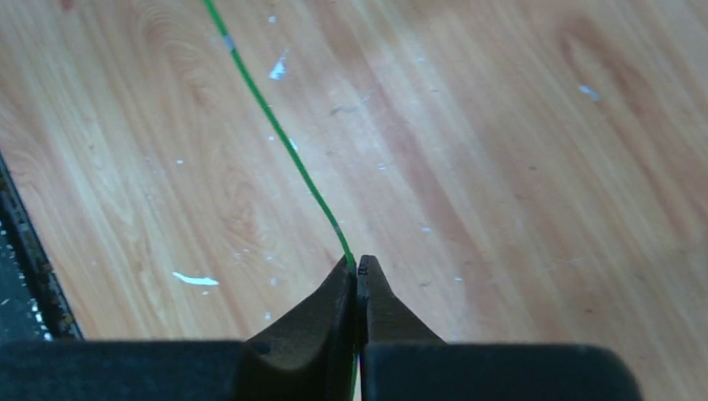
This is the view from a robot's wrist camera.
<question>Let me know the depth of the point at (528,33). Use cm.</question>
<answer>about 20.5 cm</answer>
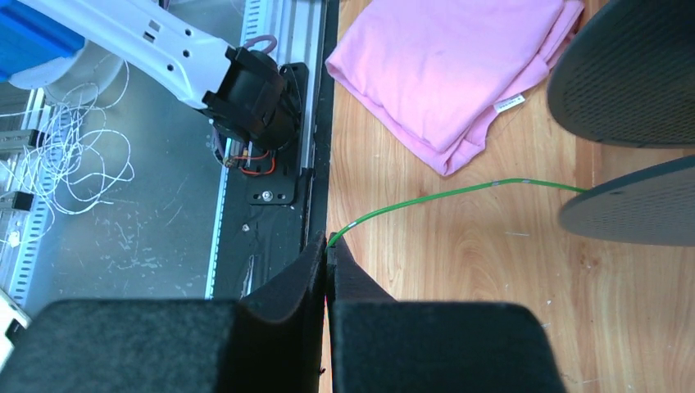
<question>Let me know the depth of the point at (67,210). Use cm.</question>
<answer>about 56.8 cm</answer>
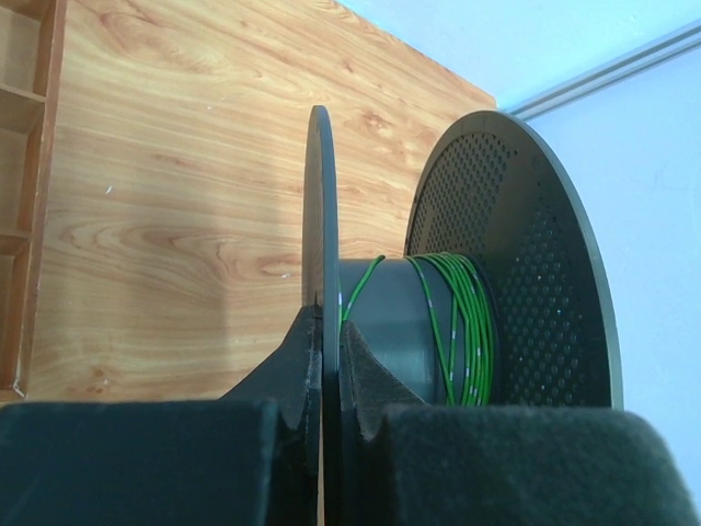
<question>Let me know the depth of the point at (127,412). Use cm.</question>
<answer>about 3.3 cm</answer>
